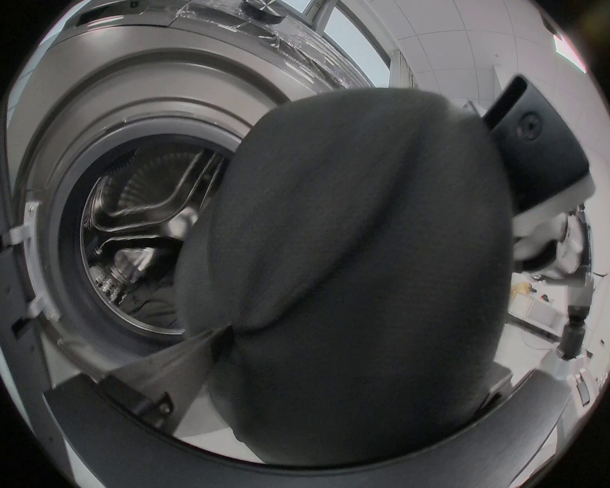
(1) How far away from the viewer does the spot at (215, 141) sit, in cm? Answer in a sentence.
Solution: The distance from the camera to the spot at (215, 141) is 12.9 cm.
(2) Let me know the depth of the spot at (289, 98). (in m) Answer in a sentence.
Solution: From the viewpoint of this photo, the spot at (289, 98) is 0.152 m away.
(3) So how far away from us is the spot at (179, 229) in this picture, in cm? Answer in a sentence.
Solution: The estimated depth of the spot at (179, 229) from the camera is 34.8 cm.
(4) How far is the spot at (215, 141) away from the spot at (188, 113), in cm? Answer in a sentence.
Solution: Taking depth into account, the spot at (215, 141) and the spot at (188, 113) are 3.9 cm apart.
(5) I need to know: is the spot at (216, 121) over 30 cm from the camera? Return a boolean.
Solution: False
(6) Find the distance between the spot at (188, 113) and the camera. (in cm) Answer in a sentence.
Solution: The range from the camera to the spot at (188, 113) is 10.7 cm.
